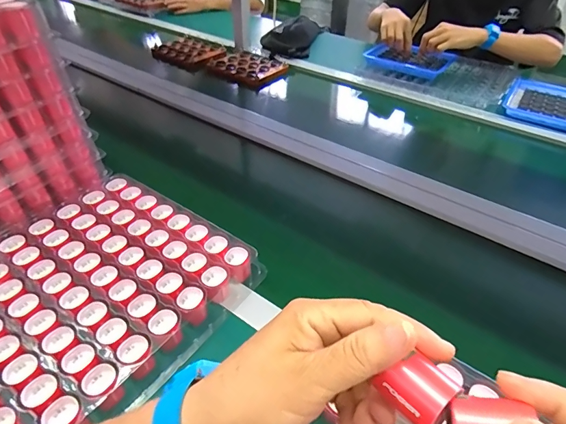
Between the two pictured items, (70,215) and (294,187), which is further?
(294,187)

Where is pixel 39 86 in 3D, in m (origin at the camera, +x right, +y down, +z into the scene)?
(-0.306, -0.158, 0.483)

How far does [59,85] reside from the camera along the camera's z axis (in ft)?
1.65

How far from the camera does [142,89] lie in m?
0.97

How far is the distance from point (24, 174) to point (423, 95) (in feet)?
2.73

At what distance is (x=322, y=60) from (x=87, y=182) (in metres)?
1.00

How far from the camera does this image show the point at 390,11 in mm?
1008

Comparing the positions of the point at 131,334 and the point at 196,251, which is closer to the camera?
the point at 131,334

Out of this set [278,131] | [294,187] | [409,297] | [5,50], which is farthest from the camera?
[294,187]

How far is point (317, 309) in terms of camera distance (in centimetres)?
22.7

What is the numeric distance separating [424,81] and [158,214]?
0.74m

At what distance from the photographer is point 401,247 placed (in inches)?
45.43

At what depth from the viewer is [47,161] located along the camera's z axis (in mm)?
528

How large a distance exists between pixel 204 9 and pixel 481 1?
2.963ft

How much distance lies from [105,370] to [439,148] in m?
1.35

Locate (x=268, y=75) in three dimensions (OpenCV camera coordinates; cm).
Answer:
(-3.7, -35.2, 99.2)

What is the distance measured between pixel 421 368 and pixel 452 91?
0.86 m

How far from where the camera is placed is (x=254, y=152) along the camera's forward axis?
4.716 ft

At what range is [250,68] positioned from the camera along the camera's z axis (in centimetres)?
101.8

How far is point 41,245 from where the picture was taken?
0.50 meters

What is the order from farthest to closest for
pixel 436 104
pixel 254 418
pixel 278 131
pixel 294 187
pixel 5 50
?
pixel 294 187, pixel 278 131, pixel 436 104, pixel 5 50, pixel 254 418

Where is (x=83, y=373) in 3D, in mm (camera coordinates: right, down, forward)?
(-197, 159, 381)

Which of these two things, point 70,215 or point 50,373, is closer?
point 50,373
